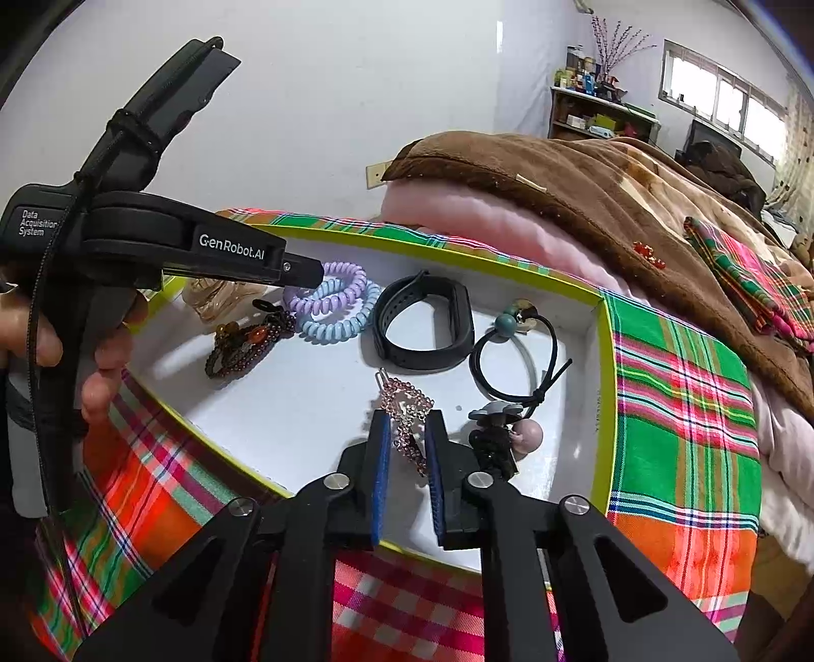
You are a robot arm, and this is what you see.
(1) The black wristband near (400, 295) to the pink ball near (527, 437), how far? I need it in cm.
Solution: around 10.6 centimetres
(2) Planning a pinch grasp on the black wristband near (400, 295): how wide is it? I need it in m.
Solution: around 0.053 metres
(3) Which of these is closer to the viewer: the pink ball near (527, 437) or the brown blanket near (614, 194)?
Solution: the pink ball
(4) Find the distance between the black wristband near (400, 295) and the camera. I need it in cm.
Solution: around 18.1 centimetres
